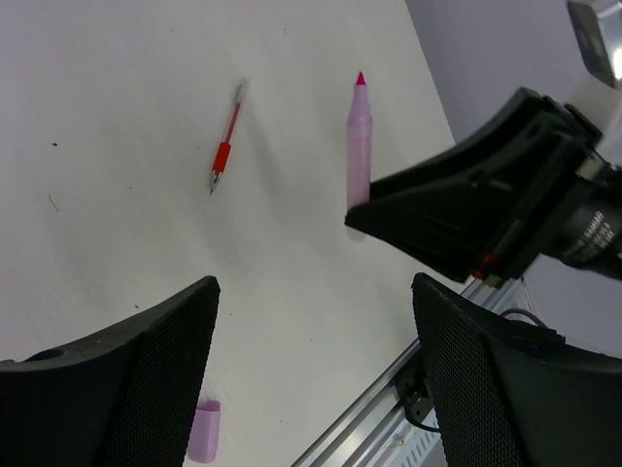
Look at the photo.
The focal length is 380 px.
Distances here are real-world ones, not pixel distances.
Please determine how far apart pixel (457, 357) and pixel (194, 444) are.
Answer: 0.280 metres.
What's nearer the camera in this picture, pixel (566, 236) or the stubby pale pink tube-shaped cap near (205, 430)?
Answer: Pixel (566, 236).
Pick the farther one: pixel (500, 284) or pixel (44, 238).
Answer: Pixel (44, 238).
